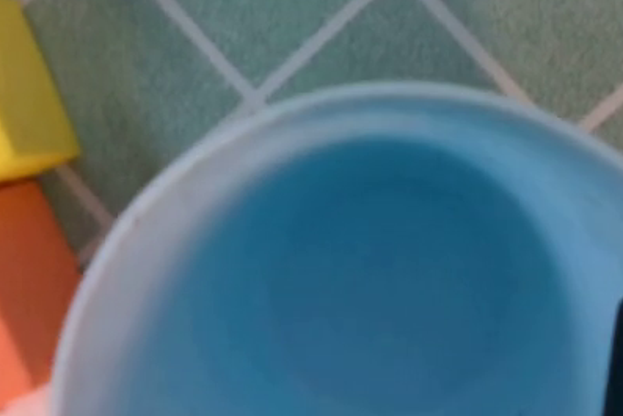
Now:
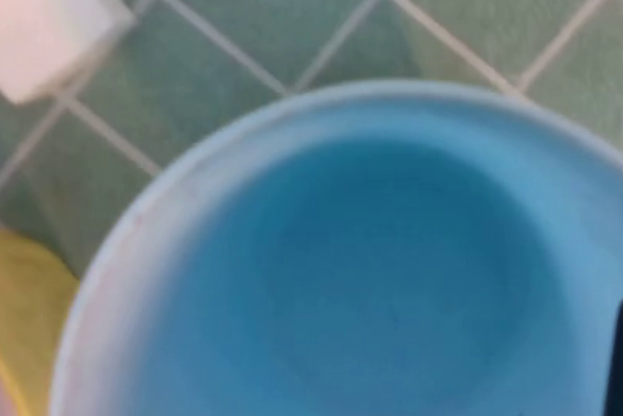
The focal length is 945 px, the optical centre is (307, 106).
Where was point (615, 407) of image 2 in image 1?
on the gripper
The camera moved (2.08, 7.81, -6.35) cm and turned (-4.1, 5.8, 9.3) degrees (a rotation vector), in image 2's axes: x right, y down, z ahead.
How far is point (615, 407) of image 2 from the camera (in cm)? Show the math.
Same point in image 1: it moves with the camera, so can't triangulate
Depth ≈ 11.4 cm
